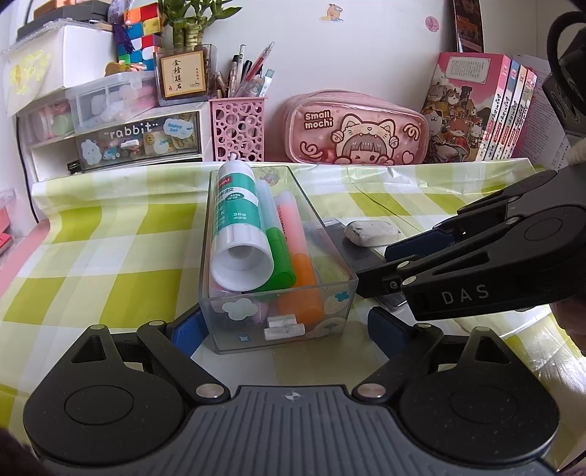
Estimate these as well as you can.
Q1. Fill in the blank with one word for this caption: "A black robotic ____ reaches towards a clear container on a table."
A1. gripper

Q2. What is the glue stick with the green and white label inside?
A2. It is inside the clear plastic container with stickers on it.

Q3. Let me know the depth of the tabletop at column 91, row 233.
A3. about 22.5 cm

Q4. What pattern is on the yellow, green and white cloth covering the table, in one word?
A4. striped

